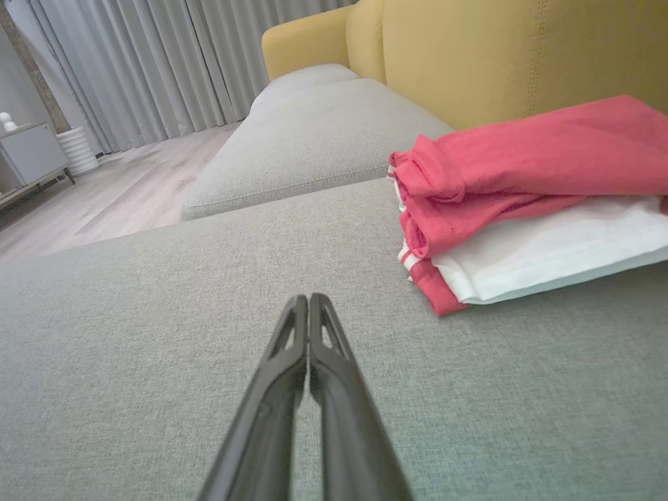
In the real scene, point (x=159, y=202) and the garment seen at (x=554, y=201) are separated by 1865 mm, point to point.
Point (x=88, y=280) is more remote from the camera than point (x=68, y=431) by 149 mm.
From the camera's viewpoint, the farther of the garment seen at (x=554, y=201) and point (x=136, y=451) is the garment seen at (x=554, y=201).
From where the picture was taken, point (x=144, y=241) is about 390 mm away.
The range from the camera to point (x=666, y=20) is 463 mm.
The actual distance between point (x=136, y=451) and point (x=68, y=431) is close to 53 mm.
